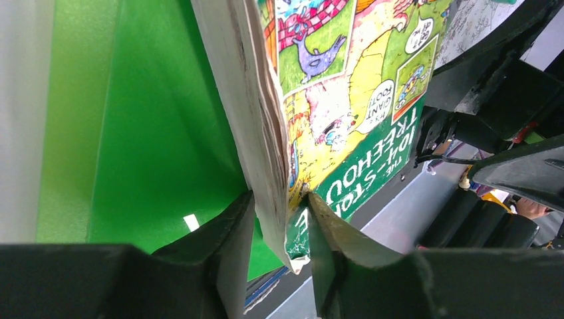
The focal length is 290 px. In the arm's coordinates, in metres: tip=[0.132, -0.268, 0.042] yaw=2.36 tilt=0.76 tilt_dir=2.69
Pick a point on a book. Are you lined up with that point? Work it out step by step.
Book: pixel (322, 63)
Where the gripper would land, going straight down: (266, 188)
Error right in the picture ≈ 0.009 m
Error up in the picture ≈ 0.072 m
Picture right, in the arm's axes = (cos(yaw), sin(yaw)) = (cos(2.36), sin(2.36)) = (-0.710, 0.704)
Picture up, in the arm's axes = (-sin(yaw), cos(yaw)) = (-0.704, -0.710)
Move = error right · picture right + error up · picture up = 0.009 · (-0.710, 0.704) + 0.072 · (-0.704, -0.710) = (-0.057, -0.045) m
Goal = tip + move = (0.132, -0.268) + (-0.057, -0.045) = (0.075, -0.313) m
Distance to move = √((-0.057)² + (-0.045)²) = 0.073 m
Lined up (within 0.02 m)? 0.073 ≥ 0.02, so no
